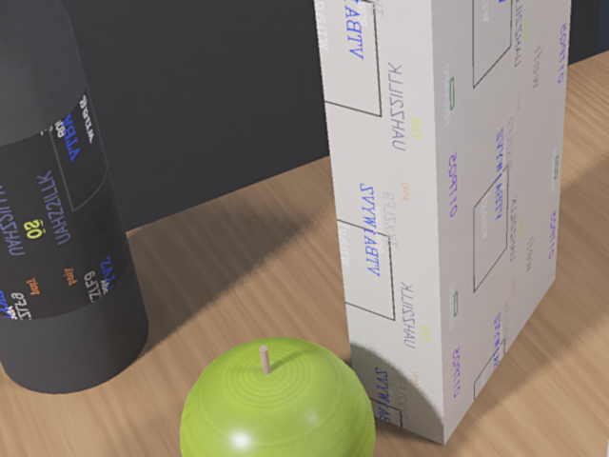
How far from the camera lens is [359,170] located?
33.7cm

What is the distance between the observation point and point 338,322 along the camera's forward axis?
44.8 cm

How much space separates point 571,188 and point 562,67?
0.12m

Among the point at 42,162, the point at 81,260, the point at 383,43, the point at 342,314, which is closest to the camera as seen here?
the point at 383,43

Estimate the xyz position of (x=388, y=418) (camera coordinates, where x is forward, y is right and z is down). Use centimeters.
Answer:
(40.4, 3.0, 6.7)

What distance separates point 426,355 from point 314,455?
5.5cm

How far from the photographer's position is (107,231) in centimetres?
40.6

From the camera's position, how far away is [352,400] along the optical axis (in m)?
0.35

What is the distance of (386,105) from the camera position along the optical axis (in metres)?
0.32

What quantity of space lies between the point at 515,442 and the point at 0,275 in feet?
0.62

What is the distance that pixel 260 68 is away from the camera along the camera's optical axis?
86.8cm

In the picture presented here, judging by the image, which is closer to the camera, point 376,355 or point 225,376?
point 225,376

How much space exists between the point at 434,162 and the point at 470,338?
91 millimetres

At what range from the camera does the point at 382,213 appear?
1.123 ft

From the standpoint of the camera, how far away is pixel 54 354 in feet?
1.37

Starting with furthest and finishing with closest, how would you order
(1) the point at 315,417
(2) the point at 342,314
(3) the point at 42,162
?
1. (2) the point at 342,314
2. (3) the point at 42,162
3. (1) the point at 315,417

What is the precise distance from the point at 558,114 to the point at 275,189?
159mm

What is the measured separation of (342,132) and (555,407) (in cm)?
14.1

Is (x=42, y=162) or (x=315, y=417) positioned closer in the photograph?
(x=315, y=417)

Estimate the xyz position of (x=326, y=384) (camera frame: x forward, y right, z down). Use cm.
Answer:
(35.1, 0.7, 4.8)

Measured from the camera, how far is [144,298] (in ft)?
1.54

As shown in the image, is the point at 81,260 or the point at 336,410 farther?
the point at 81,260

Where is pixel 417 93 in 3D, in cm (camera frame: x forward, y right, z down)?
(30.6, 3.0, -3.6)
